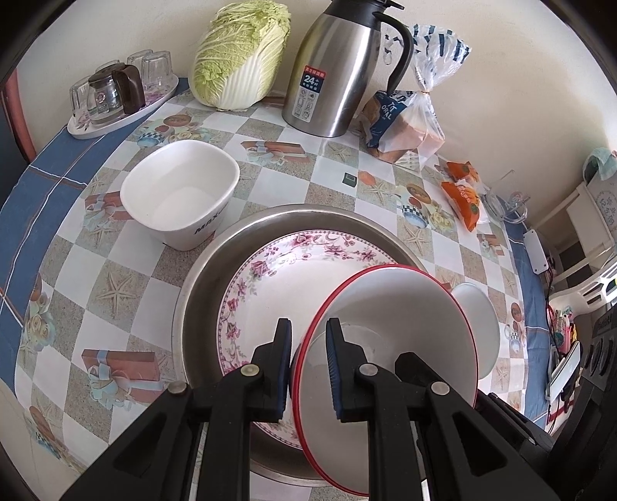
[request] I'd like the distance from the camera to the point at x=378, y=280.
A. 0.028 m B. 0.059 m C. 0.014 m D. 0.122 m
[reply] D
[request] i need the depth for the point at x=377, y=246
A. 0.410 m B. 0.216 m C. 0.114 m D. 0.060 m
[reply] B
[request] Please compare the point at x=485, y=221 and the point at x=241, y=227 and say which is nearer to the camera.
A. the point at x=241, y=227 B. the point at x=485, y=221
[reply] A
[request] Is the point at x=475, y=250 or the point at x=410, y=281 the nearer one?
A. the point at x=410, y=281 B. the point at x=475, y=250
[reply] A
[request] Along the viewing direction, how far away is the point at x=125, y=333?
A. 0.052 m B. 0.304 m C. 0.094 m D. 0.169 m
[reply] D
[request] dist the point at x=377, y=246 to the point at x=378, y=280?
A. 0.026 m B. 0.065 m C. 0.102 m D. 0.041 m
[reply] C
